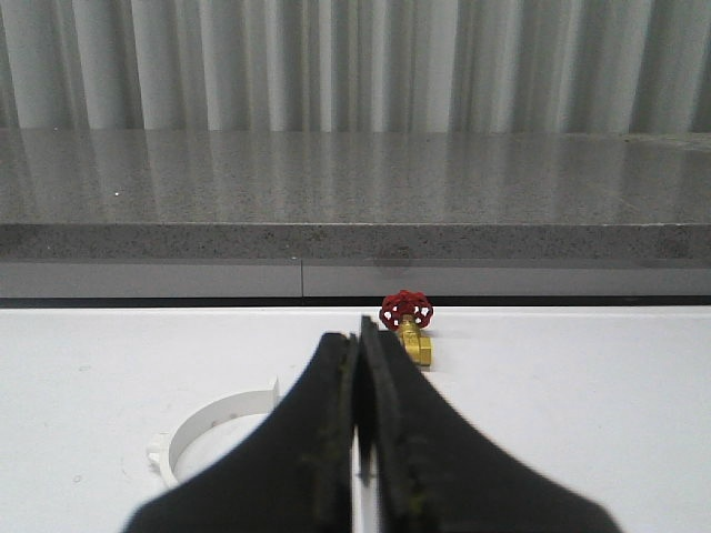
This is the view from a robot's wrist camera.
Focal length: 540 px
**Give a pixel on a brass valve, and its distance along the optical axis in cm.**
<408, 325>, 50 centimetres

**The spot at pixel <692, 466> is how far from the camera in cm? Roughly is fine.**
37 centimetres.

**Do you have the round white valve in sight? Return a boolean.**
False

